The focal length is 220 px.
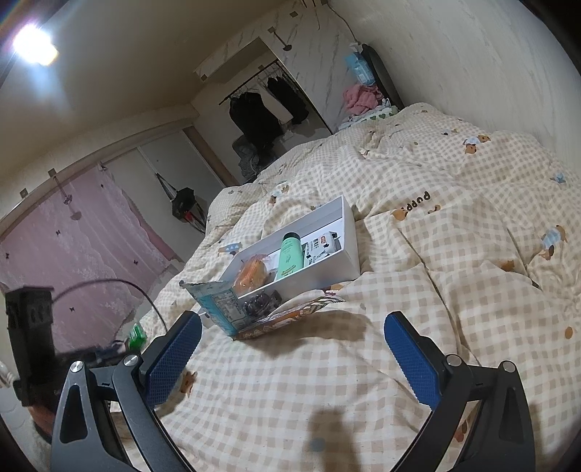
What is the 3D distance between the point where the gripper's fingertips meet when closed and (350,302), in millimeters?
87

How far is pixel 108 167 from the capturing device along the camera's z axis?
1413mm

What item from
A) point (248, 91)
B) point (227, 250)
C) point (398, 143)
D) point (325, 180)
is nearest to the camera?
point (325, 180)

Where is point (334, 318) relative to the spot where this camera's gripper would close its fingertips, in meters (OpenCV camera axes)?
(0.035, 0.024, 0.055)

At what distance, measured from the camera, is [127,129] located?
1482 millimetres

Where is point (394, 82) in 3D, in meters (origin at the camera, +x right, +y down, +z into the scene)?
(0.720, -1.171, 1.145)

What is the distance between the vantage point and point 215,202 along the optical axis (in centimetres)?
111.3

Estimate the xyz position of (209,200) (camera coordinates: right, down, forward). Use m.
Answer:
(-0.978, -0.556, 2.465)

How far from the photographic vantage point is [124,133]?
144.4 centimetres

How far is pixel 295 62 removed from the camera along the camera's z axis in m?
1.556

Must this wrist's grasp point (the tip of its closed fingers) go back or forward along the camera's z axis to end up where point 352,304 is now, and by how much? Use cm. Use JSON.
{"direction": "forward", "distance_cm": 6.6}

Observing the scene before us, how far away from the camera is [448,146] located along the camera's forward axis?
14.30 inches

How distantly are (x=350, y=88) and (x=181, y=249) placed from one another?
1976mm

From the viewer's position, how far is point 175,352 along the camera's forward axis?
0.259 feet

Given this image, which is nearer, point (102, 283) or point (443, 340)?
point (443, 340)

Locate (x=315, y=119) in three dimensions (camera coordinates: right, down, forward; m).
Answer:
(0.266, -1.505, 2.303)

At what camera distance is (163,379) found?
65 millimetres

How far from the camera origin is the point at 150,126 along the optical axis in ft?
5.693

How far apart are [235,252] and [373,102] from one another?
1.388 meters

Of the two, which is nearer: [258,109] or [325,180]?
[325,180]

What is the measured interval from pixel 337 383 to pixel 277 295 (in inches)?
5.57

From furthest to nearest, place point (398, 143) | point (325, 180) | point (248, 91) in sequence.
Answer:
point (248, 91)
point (398, 143)
point (325, 180)

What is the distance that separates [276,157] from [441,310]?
8.970 ft

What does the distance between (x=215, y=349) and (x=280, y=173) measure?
3.727 feet

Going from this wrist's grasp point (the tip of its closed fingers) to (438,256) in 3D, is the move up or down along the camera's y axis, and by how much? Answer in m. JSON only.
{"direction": "up", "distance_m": 0.027}

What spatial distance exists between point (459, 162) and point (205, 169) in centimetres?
280.3
